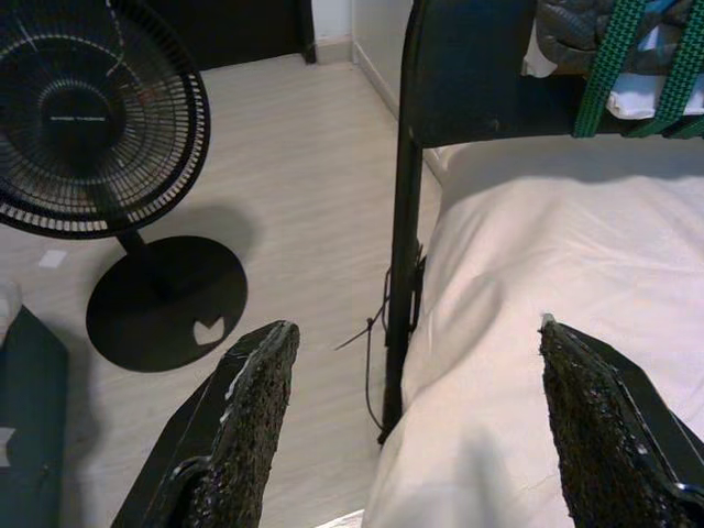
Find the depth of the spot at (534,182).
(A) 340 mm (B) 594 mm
A
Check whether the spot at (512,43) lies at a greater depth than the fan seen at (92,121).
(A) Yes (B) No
B
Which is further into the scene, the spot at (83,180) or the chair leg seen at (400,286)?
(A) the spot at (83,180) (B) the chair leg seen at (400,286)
A
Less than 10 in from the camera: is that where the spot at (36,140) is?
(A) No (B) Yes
A
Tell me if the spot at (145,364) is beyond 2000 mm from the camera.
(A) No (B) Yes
A
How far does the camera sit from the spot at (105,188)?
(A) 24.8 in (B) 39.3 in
A
